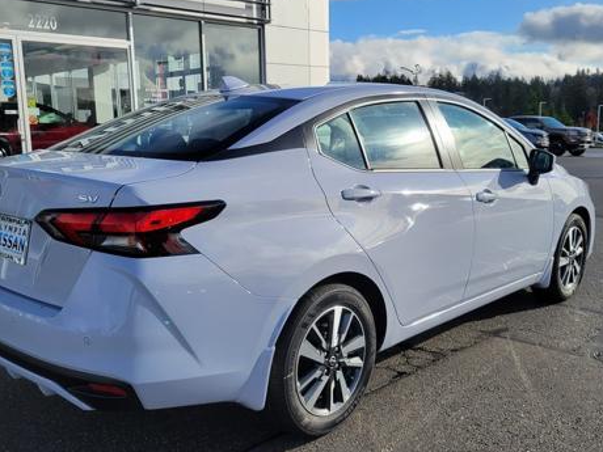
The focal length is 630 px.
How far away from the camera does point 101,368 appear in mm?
2258

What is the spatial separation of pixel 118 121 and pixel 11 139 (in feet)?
22.3

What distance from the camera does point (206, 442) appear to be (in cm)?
288

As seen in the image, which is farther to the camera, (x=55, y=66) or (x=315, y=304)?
(x=55, y=66)

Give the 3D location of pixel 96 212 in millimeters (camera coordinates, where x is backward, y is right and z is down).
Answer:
(-2261, -735, -47)

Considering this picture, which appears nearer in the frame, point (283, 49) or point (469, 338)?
point (469, 338)

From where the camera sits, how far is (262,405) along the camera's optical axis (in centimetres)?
259

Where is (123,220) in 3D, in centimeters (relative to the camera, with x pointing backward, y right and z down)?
(-223, -63, -2)

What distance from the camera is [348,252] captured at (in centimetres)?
280

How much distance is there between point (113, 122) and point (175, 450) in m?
1.98

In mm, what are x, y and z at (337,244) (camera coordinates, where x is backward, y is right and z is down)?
(-2752, 156, 80)

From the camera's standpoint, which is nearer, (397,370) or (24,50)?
(397,370)

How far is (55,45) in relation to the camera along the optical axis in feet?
33.4

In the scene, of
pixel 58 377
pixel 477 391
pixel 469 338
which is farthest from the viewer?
pixel 469 338

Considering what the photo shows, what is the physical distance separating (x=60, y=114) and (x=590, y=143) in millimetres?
23219

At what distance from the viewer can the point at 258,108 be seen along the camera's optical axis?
308cm

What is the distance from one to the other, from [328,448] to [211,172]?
1.33 m

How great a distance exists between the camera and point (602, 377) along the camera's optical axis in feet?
11.6

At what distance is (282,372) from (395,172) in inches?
46.5

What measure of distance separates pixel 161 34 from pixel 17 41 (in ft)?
8.78

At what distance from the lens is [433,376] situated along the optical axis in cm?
357

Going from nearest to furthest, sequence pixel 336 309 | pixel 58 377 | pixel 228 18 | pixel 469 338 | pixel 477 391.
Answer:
pixel 58 377 → pixel 336 309 → pixel 477 391 → pixel 469 338 → pixel 228 18

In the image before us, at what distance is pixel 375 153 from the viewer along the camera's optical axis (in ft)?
10.4
